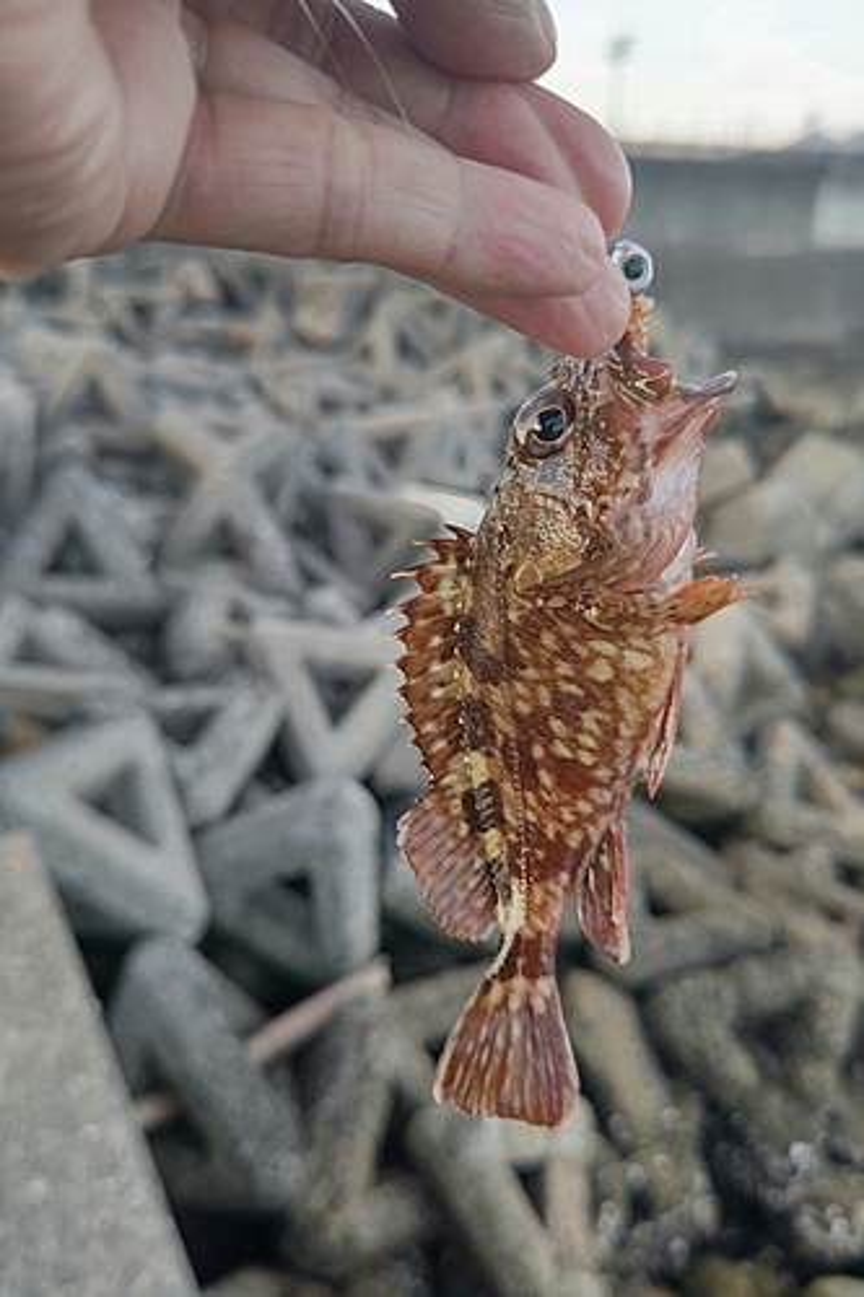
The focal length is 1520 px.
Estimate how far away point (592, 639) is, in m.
2.482
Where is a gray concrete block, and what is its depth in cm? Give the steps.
Pixel: (206, 1082)
Opposite edges: (138, 945), (268, 1212)
Size in pixels = sqrt((268 - 138)^2 + (1212 - 945)^2) = 297 px
True size: about 90.0 cm
Distance from the camera = focal length * true size / size in pixels = 1520 * 90.0 / 297 = 460.6 cm
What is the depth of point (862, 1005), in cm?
611.9
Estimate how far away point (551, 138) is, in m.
2.442
